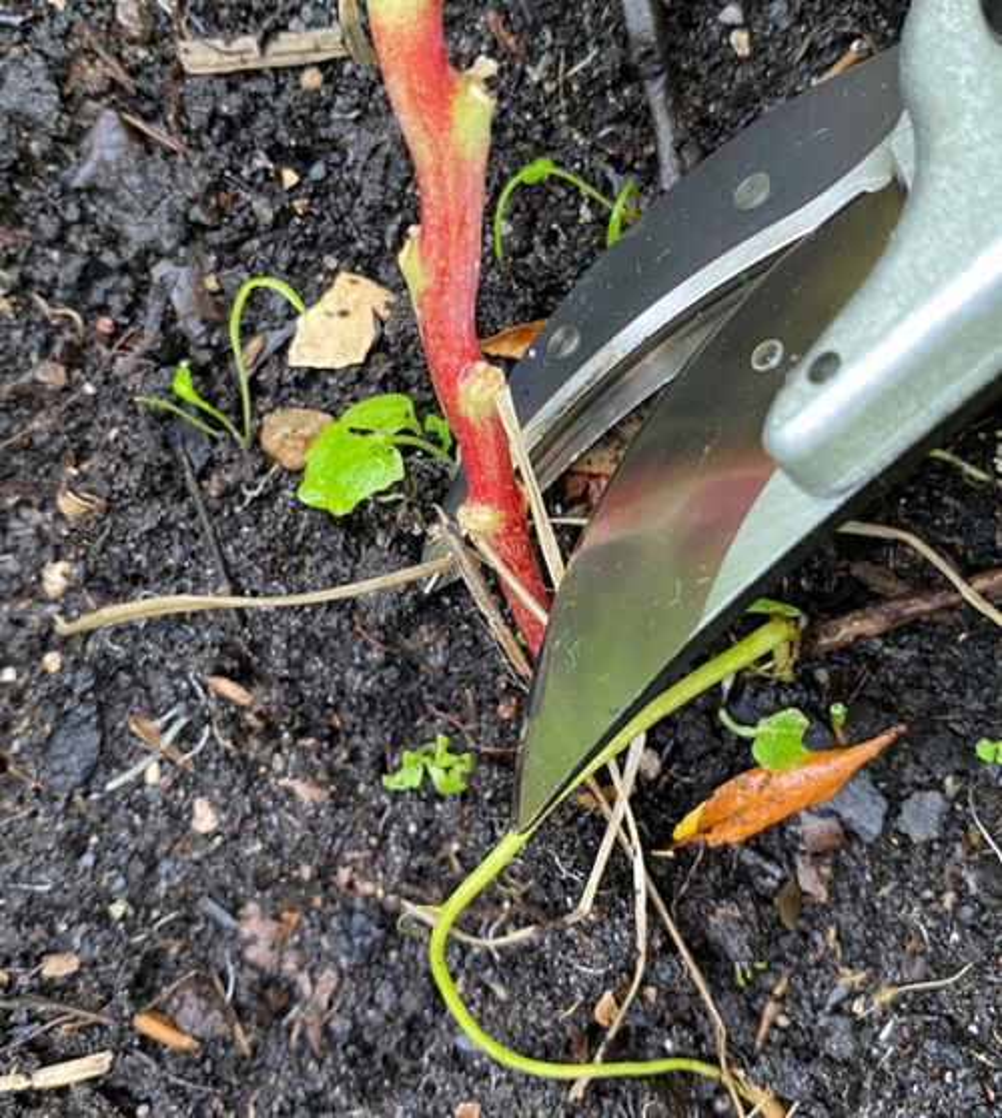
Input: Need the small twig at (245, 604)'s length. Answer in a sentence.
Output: It's 3.6 cm long.
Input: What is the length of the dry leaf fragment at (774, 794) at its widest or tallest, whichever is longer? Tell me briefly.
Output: Roughly 2.4 cm.
